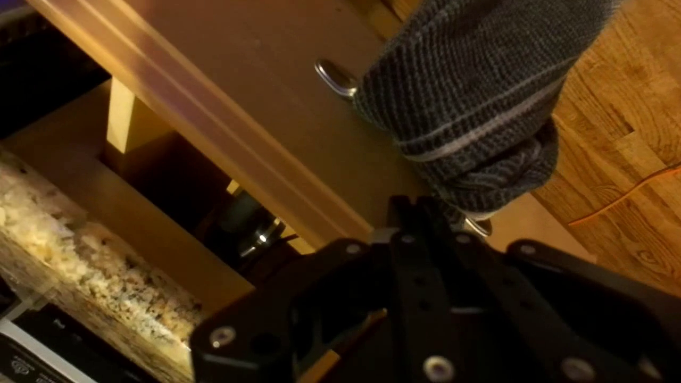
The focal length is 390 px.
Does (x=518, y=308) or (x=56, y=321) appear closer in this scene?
(x=518, y=308)

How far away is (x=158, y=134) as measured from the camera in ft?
0.992

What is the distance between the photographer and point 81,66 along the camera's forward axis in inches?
11.01

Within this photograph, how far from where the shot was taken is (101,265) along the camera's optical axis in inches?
8.79

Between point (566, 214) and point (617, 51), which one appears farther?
point (566, 214)

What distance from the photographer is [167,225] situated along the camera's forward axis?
28.9 cm

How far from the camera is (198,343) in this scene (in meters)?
0.085

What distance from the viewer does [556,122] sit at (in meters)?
0.979

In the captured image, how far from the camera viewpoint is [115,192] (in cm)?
27.6

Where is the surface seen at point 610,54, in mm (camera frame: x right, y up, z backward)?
(570, 295, -833)

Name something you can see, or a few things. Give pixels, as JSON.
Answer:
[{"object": "silver drawer handle", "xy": [335, 78]}]

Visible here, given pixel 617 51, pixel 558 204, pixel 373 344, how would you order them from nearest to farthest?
1. pixel 373 344
2. pixel 617 51
3. pixel 558 204

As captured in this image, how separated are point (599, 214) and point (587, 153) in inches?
8.33

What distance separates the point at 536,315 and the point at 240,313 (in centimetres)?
6.8

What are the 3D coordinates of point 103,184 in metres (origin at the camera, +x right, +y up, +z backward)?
(-0.167, 0.005, -0.273)

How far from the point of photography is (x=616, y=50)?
32.45 inches

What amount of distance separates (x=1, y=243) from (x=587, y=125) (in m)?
1.089

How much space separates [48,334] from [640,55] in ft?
3.523
